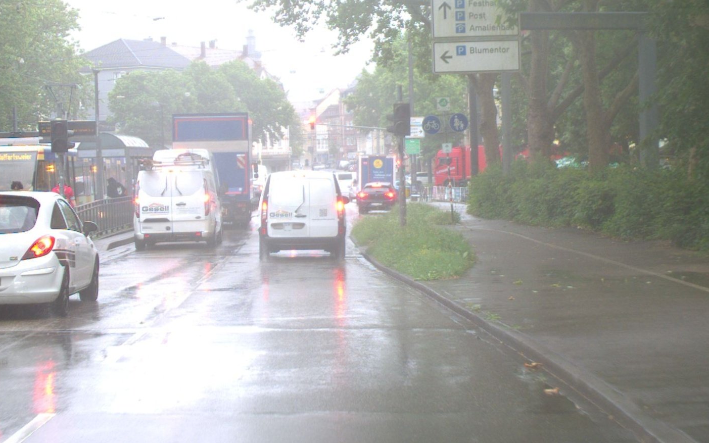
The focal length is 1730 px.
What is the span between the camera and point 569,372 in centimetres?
1357

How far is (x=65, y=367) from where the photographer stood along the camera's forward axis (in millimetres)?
18677

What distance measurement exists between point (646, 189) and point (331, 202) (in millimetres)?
6414

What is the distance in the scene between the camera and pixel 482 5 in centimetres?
3585

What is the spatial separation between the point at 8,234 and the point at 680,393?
927 cm

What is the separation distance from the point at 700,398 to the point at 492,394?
24.8 meters

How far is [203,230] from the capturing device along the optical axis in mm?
41260

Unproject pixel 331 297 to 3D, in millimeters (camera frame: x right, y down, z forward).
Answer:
(-461, 1483, 34192)

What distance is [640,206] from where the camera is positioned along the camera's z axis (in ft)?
112

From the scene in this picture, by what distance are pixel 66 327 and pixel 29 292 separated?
21.5 inches

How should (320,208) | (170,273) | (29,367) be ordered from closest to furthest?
(29,367) → (320,208) → (170,273)

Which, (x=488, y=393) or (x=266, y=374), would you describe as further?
(x=266, y=374)

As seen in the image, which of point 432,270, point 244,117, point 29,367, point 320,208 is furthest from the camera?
point 244,117

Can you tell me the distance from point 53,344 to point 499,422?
62.0 feet

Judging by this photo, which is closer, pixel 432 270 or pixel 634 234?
pixel 432 270

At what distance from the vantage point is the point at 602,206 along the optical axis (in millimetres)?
39825

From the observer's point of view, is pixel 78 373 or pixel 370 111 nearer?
pixel 78 373

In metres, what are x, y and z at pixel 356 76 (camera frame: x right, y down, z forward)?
(0.04, -3.02, 36.17)

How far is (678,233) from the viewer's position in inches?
1176

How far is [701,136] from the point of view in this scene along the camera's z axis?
28404mm

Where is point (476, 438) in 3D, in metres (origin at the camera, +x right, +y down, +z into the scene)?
(2.54, 4.49, 36.15)

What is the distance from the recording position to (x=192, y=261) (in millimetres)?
41283

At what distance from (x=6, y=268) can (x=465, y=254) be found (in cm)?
997
